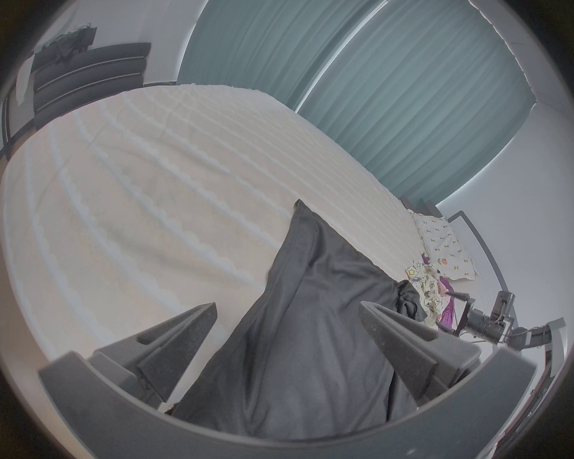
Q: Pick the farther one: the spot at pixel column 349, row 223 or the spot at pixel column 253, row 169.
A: spot at pixel column 349, row 223
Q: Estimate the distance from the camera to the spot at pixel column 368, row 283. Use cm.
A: 31.1
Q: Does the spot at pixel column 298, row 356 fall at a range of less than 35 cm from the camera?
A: yes
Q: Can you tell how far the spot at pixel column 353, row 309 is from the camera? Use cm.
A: 24.9
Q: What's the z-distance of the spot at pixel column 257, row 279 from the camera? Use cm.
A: 20.0
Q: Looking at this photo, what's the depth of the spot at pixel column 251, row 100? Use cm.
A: 65.4
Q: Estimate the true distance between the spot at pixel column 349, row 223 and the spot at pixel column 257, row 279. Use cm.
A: 32.2
